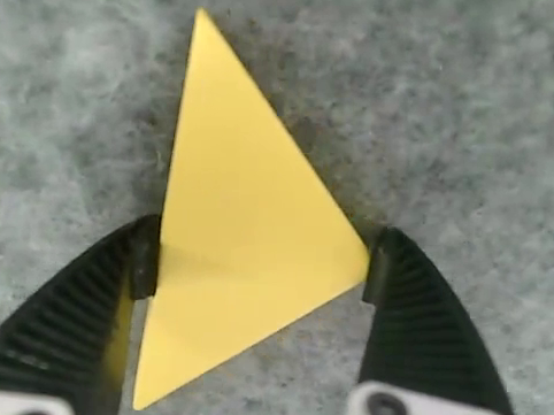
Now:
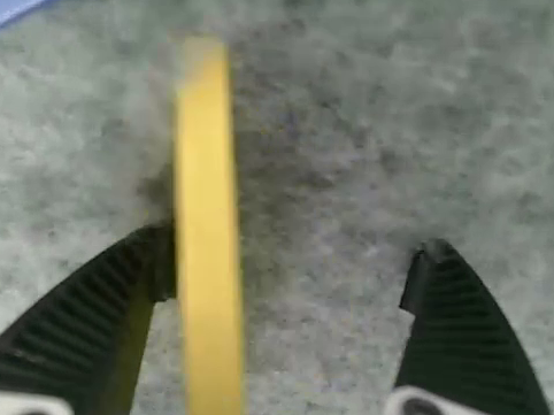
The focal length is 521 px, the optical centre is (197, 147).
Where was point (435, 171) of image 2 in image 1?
[346, 139]
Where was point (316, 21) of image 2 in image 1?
out of view
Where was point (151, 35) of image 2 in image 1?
out of view
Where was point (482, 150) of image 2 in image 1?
[387, 116]
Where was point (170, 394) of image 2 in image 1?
hidden
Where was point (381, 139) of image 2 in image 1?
[294, 106]
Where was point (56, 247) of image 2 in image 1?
out of view
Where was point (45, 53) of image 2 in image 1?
out of view
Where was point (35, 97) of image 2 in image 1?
out of view
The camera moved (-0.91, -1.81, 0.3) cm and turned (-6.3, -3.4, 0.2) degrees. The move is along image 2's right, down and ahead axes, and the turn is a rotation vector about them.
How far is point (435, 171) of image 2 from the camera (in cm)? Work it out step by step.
Match in image 1: (346, 139)
Lens distortion: small
With the camera's turn undone = (346, 139) rotated by (6.3, 3.4, -0.2) degrees = (381, 80)
Shift in y = 80 - 171 = -91 px
Pixels from centre = 80 - 147 = -67 px
Depth = (focal length * move down - pixels from centre * move ahead) / shift = (521 * (-1.81) - (-67) * 0.3) / (-91) = (-943.01 - (-20.1)) / (-91) = -922.91 / (-91) = 10.1 cm
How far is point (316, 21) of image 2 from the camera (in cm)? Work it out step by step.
Match in image 1: out of view, so can't triangulate
Depth: about 8.9 cm
